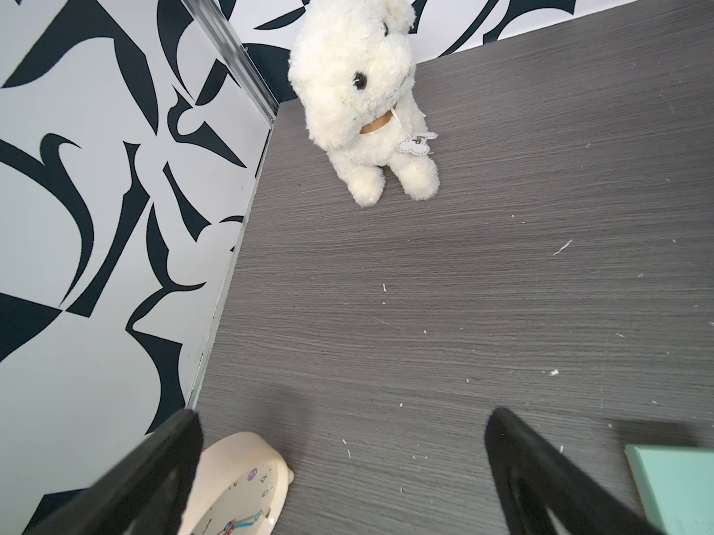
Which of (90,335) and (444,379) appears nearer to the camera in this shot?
(444,379)

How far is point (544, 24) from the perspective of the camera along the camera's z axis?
462 mm

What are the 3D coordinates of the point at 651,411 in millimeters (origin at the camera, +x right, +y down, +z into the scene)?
(227, 104, 251)

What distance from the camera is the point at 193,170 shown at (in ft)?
1.549

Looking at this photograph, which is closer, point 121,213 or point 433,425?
point 433,425

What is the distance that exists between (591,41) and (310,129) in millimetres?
413

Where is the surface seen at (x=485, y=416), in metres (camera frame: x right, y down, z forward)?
(0.114, 0.125, 0.282)

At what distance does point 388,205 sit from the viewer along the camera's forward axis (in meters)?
0.409

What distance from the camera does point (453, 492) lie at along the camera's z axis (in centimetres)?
26.8

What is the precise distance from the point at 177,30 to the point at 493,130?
50.3 cm

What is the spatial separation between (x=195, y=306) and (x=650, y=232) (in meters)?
0.570

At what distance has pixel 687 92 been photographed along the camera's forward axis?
1.125ft

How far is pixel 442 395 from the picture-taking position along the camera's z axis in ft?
0.979

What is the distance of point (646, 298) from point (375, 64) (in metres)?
0.305

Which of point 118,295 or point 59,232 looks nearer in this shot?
point 59,232

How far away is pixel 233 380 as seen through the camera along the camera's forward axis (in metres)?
0.379

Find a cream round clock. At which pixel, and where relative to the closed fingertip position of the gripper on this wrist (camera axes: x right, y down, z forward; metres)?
(234, 482), offset (-0.091, 0.113, 0.141)

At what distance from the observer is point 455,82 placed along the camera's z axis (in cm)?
46.4
